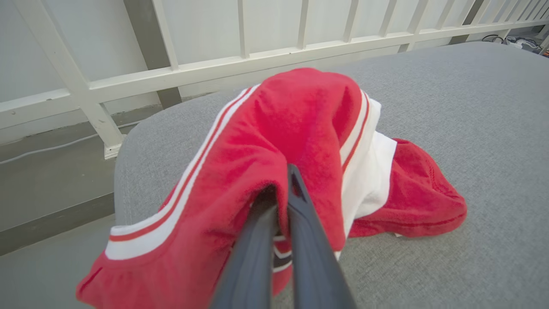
Behind the point at (402, 252), at a greater camera distance, sits the point at (90, 151), by 33.2 centimetres.
The estimated depth of the point at (98, 183) from the camera is 46.5 centimetres.
The vector from the point at (143, 61) to the point at (98, 183) has a length of 29.7 centimetres.
A straight line from the point at (158, 49) to the point at (97, 158) would be 28.7 centimetres long.
The distance from the camera to the point at (143, 61) is 46.7 centimetres.
The 3D distance between the point at (402, 252) and the point at (41, 214) comes to 68.3 centimetres.
The camera's distance to the point at (97, 158) comes out to 47.3 centimetres.
